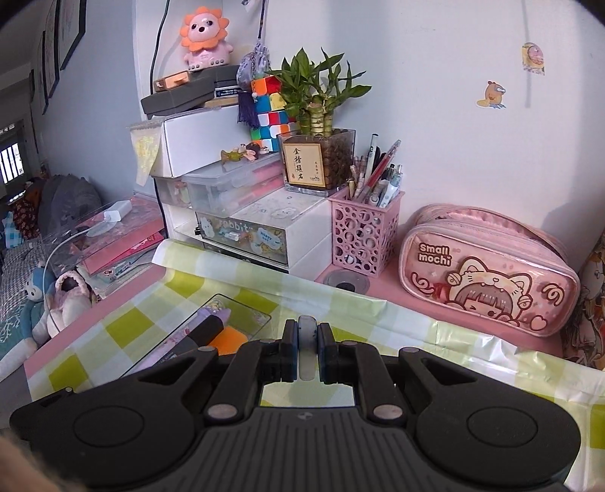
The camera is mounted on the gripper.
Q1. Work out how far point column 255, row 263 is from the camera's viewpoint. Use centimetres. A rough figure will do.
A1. 33

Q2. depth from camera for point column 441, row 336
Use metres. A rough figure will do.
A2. 0.25

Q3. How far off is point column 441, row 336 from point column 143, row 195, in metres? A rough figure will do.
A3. 0.74

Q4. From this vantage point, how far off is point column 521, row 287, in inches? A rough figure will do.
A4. 9

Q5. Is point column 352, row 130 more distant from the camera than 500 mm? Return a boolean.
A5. false

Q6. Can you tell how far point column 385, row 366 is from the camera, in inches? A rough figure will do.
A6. 3

